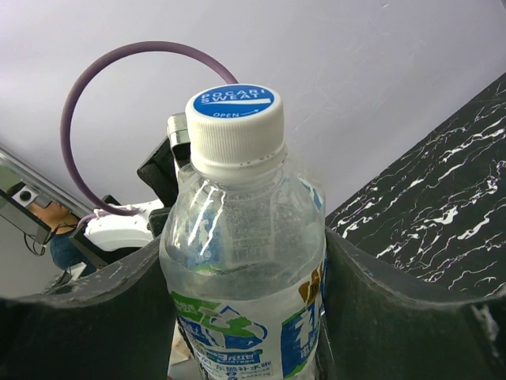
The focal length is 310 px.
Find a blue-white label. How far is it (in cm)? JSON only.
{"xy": [234, 100], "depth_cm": 9.5}
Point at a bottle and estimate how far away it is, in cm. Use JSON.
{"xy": [243, 241], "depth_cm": 10.1}
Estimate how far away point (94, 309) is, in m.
0.06
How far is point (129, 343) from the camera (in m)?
0.08
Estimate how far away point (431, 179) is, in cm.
61.2
